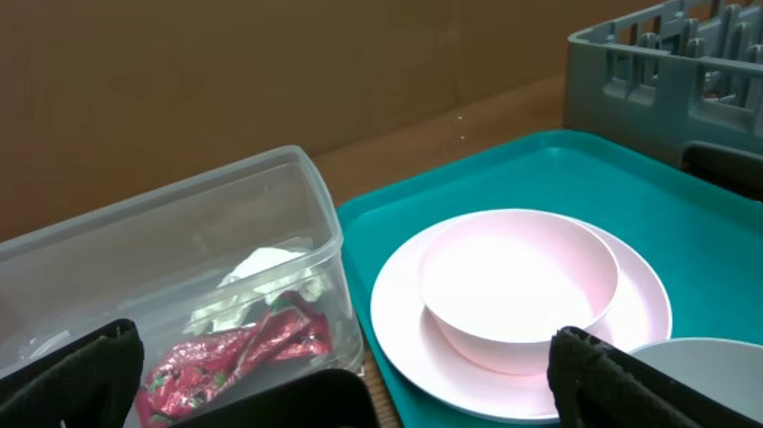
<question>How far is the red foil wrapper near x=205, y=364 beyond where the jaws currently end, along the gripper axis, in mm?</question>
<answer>139</answer>
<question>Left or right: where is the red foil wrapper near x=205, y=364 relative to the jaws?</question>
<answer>left</answer>
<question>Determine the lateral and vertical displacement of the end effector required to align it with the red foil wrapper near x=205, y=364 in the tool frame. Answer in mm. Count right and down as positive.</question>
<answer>[-97, 162]</answer>
